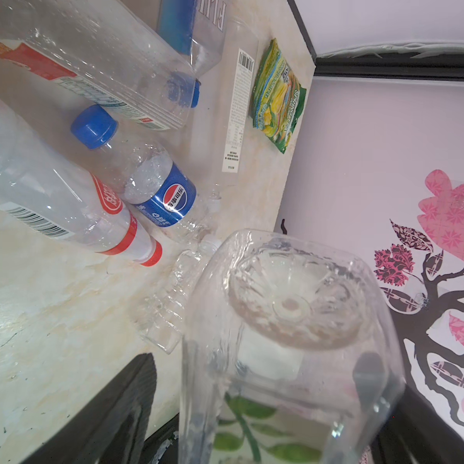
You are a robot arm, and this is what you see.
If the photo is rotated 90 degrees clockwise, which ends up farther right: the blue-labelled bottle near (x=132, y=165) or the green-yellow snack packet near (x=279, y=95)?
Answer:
the green-yellow snack packet
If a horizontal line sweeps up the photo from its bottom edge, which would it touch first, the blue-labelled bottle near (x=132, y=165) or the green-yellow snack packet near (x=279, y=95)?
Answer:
the blue-labelled bottle
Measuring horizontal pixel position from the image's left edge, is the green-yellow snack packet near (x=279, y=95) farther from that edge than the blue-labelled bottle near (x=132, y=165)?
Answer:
yes
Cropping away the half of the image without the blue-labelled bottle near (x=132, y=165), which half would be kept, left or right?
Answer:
left
